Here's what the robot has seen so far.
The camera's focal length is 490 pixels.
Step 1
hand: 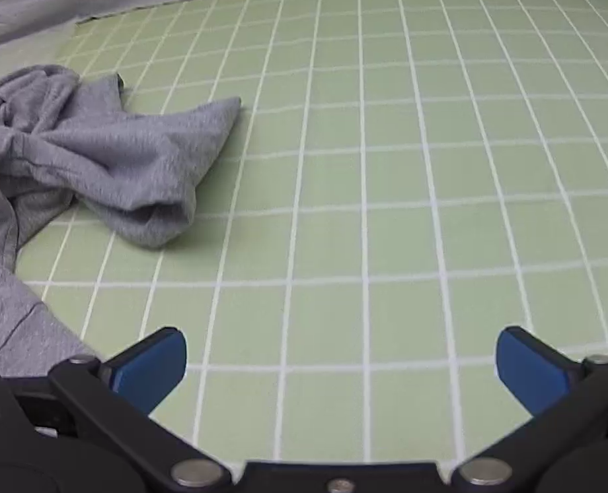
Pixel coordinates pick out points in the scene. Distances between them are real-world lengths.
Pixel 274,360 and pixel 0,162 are 22.4 centimetres apart.
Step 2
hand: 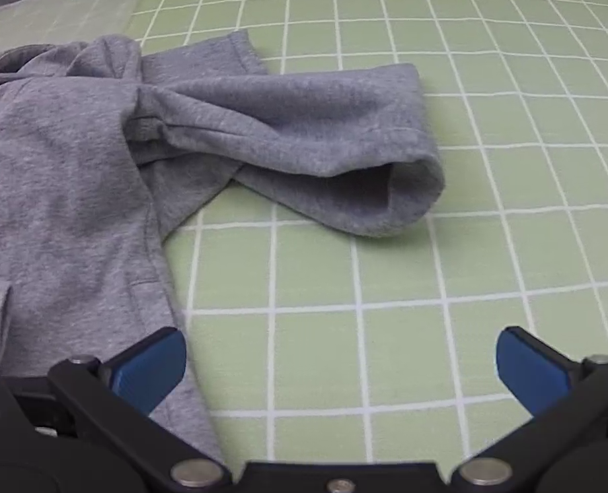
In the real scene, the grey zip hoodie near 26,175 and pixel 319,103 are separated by 13.9 centimetres, point to point.
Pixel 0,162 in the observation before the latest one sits 28.0 centimetres from the camera.
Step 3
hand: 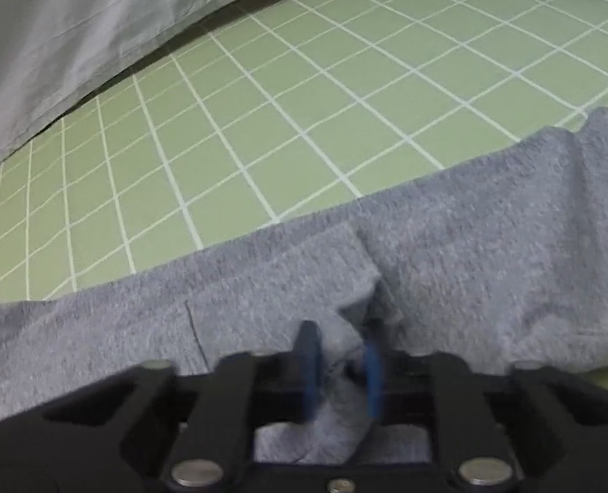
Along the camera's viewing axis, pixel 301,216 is 22.1 centimetres out.
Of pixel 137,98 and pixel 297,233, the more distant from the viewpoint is pixel 137,98.
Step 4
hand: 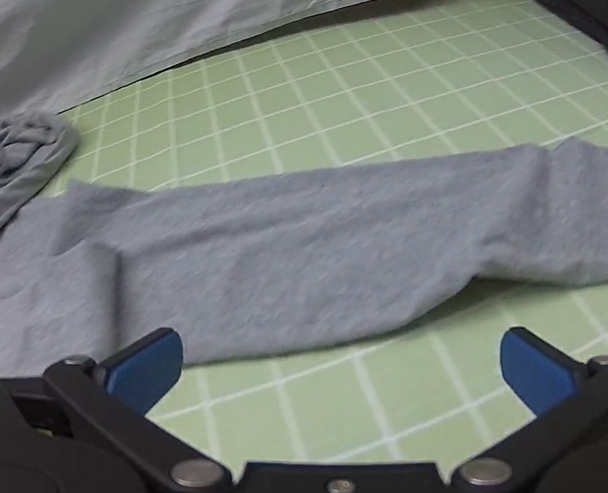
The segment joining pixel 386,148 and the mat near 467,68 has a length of 12.7 centimetres.
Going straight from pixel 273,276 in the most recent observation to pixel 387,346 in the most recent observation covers 7.6 centimetres.
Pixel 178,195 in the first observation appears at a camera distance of 24.0 centimetres.
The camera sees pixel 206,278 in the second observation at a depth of 22.5 centimetres.
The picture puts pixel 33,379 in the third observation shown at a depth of 19.5 centimetres.
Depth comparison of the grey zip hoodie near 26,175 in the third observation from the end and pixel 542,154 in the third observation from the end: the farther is pixel 542,154 in the third observation from the end.
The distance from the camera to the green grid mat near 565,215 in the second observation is 22.7 centimetres.
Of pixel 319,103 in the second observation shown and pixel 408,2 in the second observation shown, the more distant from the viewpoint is pixel 408,2 in the second observation shown.
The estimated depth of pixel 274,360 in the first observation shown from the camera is 22.2 centimetres.
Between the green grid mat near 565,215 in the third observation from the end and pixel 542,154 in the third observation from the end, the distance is 4.4 centimetres.
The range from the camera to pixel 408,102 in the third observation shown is 25.1 centimetres.
